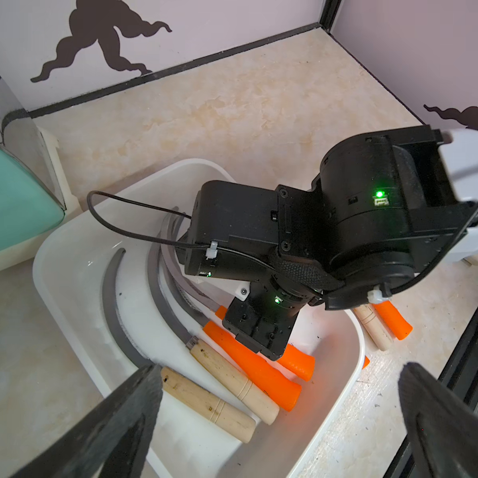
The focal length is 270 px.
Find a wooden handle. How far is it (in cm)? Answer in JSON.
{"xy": [243, 389], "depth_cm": 32.3}
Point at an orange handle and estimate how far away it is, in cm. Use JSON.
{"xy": [265, 375], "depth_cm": 33.4}
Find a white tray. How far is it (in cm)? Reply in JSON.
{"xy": [191, 449], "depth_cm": 30.2}
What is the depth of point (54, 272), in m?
0.294
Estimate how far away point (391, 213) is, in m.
0.141
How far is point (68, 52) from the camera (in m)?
0.440
